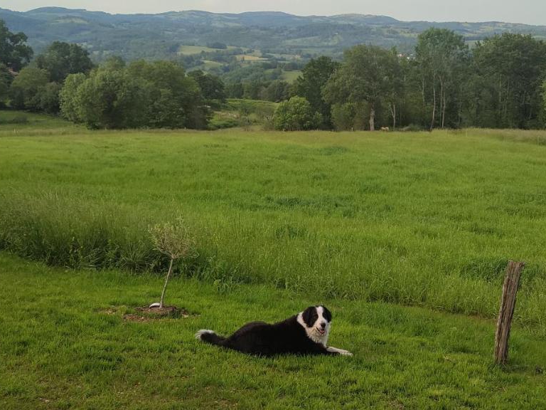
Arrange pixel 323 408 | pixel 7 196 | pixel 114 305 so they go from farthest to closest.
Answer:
pixel 7 196
pixel 114 305
pixel 323 408

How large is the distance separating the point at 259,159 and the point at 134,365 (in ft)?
73.2

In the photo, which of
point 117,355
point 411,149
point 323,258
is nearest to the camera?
point 117,355

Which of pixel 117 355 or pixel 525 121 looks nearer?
pixel 117 355

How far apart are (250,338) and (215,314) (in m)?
1.70

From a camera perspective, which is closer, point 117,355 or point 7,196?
point 117,355

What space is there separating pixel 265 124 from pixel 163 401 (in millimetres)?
72325

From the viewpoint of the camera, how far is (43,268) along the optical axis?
10.8 meters

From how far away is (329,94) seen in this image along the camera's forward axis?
67.1 m

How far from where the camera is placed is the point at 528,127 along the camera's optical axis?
70.1 metres

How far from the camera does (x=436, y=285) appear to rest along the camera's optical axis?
32.4 feet

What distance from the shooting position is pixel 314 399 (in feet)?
19.0

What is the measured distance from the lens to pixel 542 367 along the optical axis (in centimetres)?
681

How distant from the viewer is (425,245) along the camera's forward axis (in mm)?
13127

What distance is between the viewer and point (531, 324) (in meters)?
8.61

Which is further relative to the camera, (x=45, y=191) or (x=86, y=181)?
(x=86, y=181)

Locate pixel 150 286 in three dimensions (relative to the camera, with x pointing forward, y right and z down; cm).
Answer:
(997, -226, 151)

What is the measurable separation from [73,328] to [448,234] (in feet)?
34.0

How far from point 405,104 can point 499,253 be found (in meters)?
62.9

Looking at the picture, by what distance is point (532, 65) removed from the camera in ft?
239

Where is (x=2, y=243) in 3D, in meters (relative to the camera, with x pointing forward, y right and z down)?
(12.19, -6.03, 0.87)

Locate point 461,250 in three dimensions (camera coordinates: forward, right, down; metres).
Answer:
(12.76, 4.58, 1.12)

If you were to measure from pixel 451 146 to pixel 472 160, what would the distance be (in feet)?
24.2
